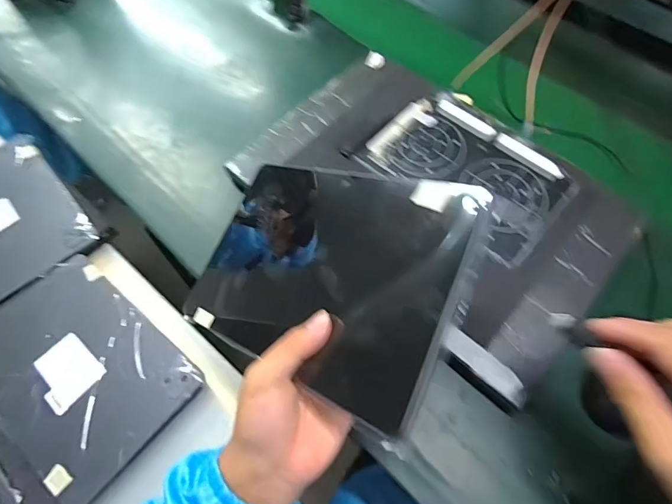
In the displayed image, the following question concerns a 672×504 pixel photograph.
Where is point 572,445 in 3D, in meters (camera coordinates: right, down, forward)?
(0.203, 0.165, 0.341)

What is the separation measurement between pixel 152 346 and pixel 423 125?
410 mm

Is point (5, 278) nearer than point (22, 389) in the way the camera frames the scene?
No

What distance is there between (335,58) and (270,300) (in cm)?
41.7

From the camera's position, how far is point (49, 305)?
1.750 ft

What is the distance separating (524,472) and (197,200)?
0.426 m

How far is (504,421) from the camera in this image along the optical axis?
352mm

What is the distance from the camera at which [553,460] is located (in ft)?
1.107

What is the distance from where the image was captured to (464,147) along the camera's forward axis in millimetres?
454

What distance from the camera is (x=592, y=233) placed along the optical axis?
39.5cm

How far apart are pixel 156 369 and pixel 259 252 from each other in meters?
0.220

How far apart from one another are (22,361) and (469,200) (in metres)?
0.520

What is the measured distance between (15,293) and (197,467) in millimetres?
385

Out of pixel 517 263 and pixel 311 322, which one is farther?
pixel 517 263

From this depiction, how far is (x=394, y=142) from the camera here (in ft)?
1.532

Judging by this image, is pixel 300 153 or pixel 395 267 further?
pixel 300 153

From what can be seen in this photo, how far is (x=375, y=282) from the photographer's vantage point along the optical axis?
0.288 meters

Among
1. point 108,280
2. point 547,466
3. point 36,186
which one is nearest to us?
point 547,466

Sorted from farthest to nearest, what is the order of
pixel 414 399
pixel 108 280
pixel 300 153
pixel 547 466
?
pixel 108 280 → pixel 300 153 → pixel 547 466 → pixel 414 399

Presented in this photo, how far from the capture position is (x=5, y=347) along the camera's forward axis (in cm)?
51.3

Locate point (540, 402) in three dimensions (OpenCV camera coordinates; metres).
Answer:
(0.180, 0.131, 0.350)

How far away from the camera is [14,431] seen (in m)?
0.467

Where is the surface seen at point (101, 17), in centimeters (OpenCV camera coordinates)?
(-37.0, -37.5, 67.0)
